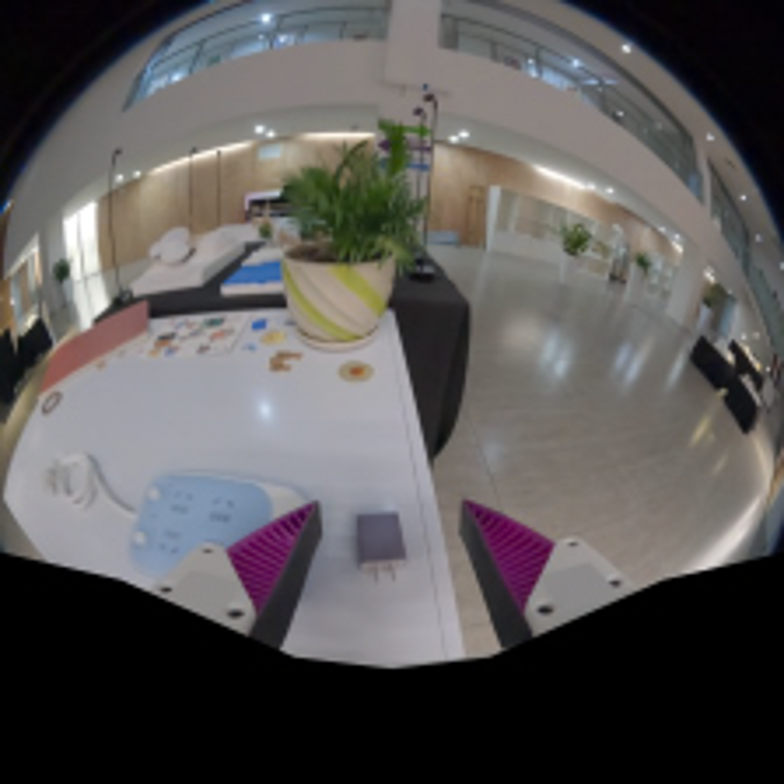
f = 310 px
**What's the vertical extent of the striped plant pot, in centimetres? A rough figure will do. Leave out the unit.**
15

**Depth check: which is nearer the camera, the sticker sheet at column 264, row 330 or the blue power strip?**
blue power strip

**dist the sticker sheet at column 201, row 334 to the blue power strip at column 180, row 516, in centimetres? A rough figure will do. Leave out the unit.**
42

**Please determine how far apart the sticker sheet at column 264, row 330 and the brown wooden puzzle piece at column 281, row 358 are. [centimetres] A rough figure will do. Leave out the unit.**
11

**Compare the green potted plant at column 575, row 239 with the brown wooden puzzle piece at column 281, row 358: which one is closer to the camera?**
brown wooden puzzle piece

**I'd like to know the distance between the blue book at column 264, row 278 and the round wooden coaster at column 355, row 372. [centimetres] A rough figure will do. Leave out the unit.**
50

